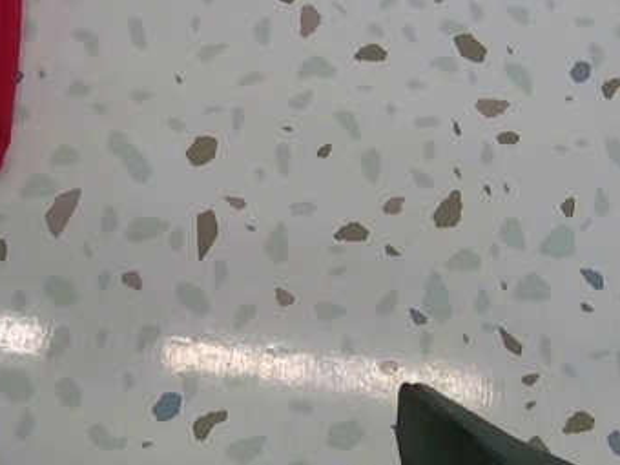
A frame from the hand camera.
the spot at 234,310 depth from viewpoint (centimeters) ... 36
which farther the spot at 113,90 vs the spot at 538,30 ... spot at 538,30
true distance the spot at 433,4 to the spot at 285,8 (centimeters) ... 9
